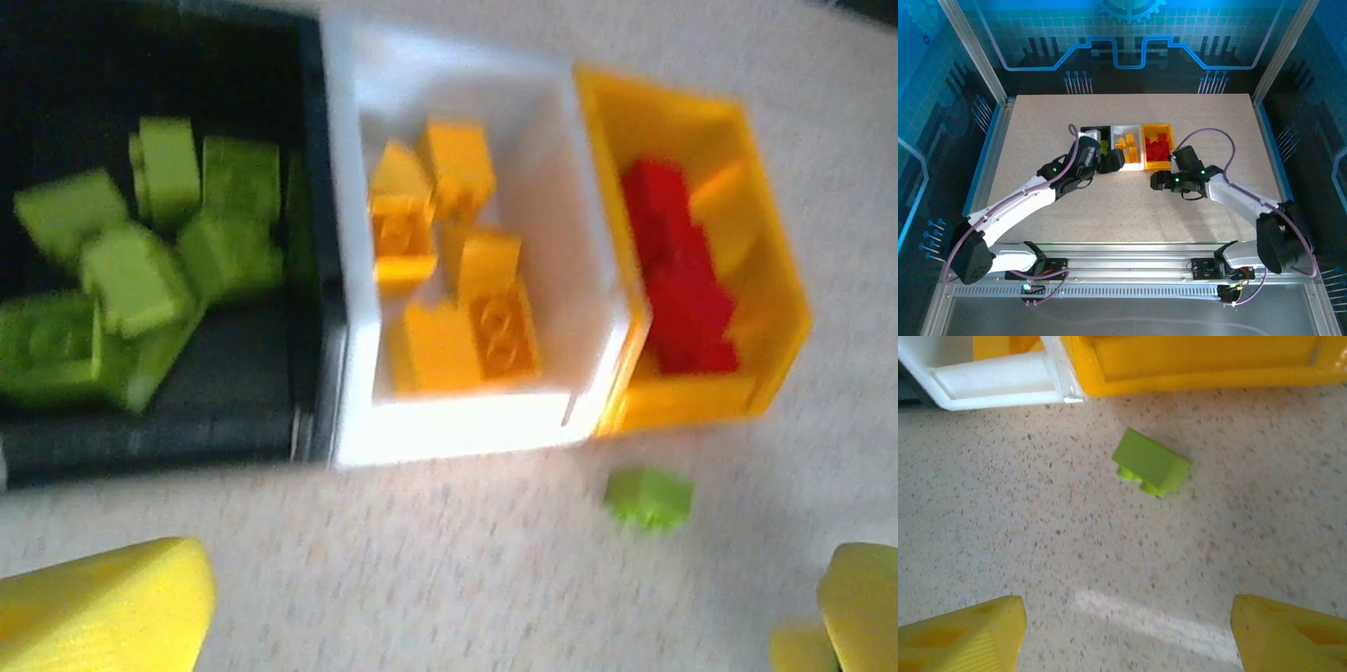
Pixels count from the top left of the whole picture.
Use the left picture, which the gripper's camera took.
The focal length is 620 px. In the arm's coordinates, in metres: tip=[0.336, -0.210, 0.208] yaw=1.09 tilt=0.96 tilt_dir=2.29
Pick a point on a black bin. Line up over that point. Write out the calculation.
Black bin: at (161, 444)
Spot straight below the gripper: (306, 589)
Offset right in the image ≈ -0.061 m
Offset up in the image ≈ 0.046 m
Image right, in the arm's axes = (cos(yaw), sin(yaw)) = (cos(1.09), sin(1.09)) = (0.462, 0.887)
Image up, in the arm's axes = (-sin(yaw), cos(yaw)) = (-0.887, 0.462)
Move = offset right · image right + offset up · image up = -0.061 · (0.462, 0.887) + 0.046 · (-0.887, 0.462) = (-0.069, -0.033) m
New position = tip + move = (0.336, -0.210) + (-0.069, -0.033) = (0.267, -0.243) m
Length of the move = √((-0.069)² + (-0.033)²) = 0.076 m
Lined up already (within 0.02 m)? 0.076 ≥ 0.02, so no
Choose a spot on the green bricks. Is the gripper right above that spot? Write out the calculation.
Green bricks: at (145, 269)
Spot straight below the gripper: (306, 589)
Offset right in the image ≈ -0.078 m
Offset up in the image ≈ 0.107 m
Image right, in the arm's axes = (cos(yaw), sin(yaw)) = (cos(1.09), sin(1.09)) = (0.462, 0.887)
Image up, in the arm's axes = (-sin(yaw), cos(yaw)) = (-0.887, 0.462)
Move = offset right · image right + offset up · image up = -0.078 · (0.462, 0.887) + 0.107 · (-0.887, 0.462) = (-0.131, -0.020) m
New position = tip + move = (0.336, -0.210) + (-0.131, -0.020) = (0.205, -0.230) m
Length of the move = √((-0.131)² + (-0.020)²) = 0.133 m
Lined up (within 0.02 m)? 0.133 ≥ 0.02, so no
